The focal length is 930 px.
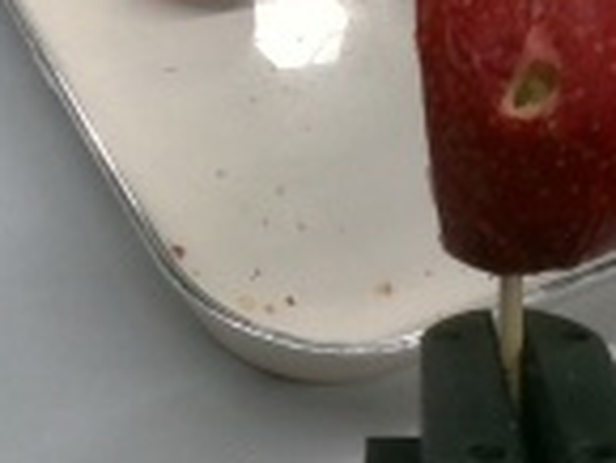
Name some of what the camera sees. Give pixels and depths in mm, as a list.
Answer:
- thin wooden skewer (511, 333): 91 mm

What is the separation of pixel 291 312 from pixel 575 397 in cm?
8.1

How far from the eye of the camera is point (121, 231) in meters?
0.167

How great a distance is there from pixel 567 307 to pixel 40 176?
0.099 meters

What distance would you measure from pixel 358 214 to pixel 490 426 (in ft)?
0.319

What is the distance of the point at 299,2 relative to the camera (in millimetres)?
217

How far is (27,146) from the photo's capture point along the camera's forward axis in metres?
0.178

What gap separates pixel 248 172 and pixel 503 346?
9.3 centimetres

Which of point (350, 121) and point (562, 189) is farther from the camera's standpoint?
point (350, 121)

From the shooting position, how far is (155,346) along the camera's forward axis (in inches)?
5.94

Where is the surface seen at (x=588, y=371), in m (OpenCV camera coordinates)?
(0.027, 0.013, 0.084)

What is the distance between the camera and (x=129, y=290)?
158mm

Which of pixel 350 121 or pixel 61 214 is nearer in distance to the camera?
pixel 61 214

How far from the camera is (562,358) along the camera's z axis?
87 mm

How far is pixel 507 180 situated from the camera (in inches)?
2.98

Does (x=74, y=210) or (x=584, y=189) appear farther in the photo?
(x=74, y=210)

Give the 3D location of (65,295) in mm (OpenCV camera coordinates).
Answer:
(-39, 11, 156)

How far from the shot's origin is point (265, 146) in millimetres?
183
